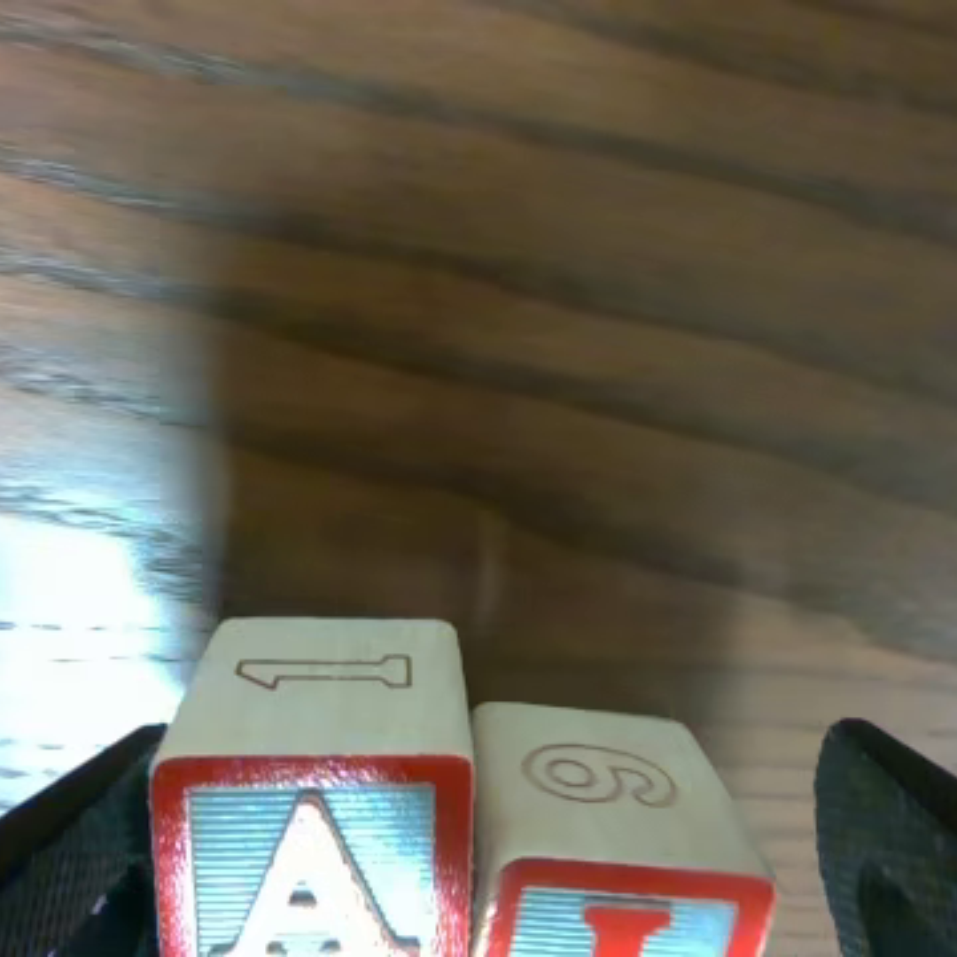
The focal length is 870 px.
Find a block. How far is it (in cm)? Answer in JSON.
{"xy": [315, 820], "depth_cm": 7.6}
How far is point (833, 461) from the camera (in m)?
0.11
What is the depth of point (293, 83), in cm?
9.1
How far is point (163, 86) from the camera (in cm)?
9.0
